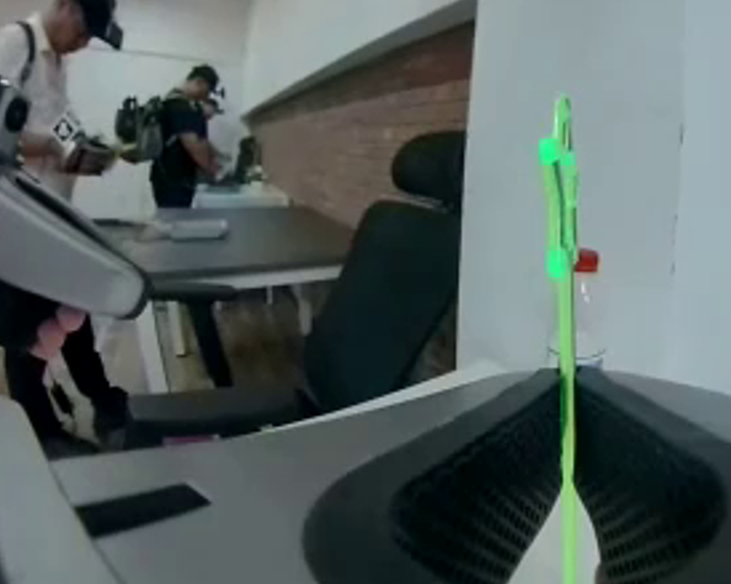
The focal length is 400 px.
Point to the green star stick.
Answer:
[564,270]

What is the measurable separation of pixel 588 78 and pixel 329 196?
1527 mm

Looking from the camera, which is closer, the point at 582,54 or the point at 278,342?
the point at 582,54

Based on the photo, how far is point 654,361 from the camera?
0.361 m

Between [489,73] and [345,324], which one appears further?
[345,324]

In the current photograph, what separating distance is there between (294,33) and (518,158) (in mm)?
1835

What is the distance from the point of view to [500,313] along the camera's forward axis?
23.81 inches

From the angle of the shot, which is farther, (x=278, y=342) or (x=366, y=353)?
(x=278, y=342)

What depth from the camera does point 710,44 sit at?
248 mm

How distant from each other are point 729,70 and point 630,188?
0.623 ft

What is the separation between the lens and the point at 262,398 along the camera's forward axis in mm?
636

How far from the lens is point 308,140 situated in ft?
6.793

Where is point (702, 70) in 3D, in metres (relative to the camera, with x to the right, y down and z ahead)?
(0.315, -0.209, 0.256)

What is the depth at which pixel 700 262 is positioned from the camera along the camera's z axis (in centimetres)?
32.8

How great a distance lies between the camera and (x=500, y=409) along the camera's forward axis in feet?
0.306

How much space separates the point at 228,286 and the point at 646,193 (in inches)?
39.89

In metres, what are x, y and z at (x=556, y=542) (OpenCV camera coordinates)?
(0.138, 0.228, 0.323)

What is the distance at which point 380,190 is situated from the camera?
1358 millimetres
